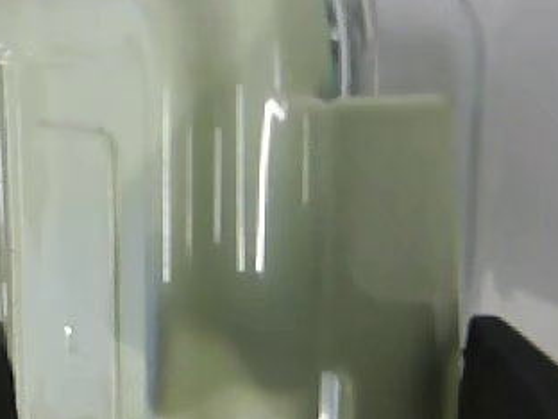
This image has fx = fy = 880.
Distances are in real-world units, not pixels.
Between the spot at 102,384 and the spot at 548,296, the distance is 7.1 cm.
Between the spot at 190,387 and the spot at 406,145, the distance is 4.1 cm.
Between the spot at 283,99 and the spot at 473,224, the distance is 6.6 cm.
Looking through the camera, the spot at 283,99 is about 9.8 cm away.
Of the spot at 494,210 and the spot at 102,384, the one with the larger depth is the spot at 494,210.
